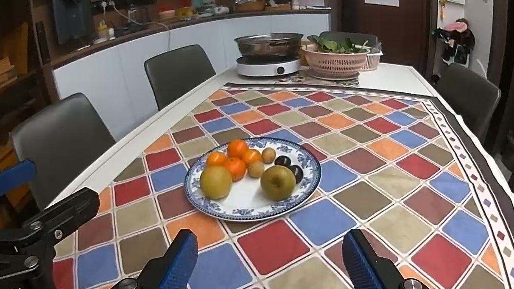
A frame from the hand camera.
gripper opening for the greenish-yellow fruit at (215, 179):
2 inches
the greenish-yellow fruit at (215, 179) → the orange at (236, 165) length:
2 inches
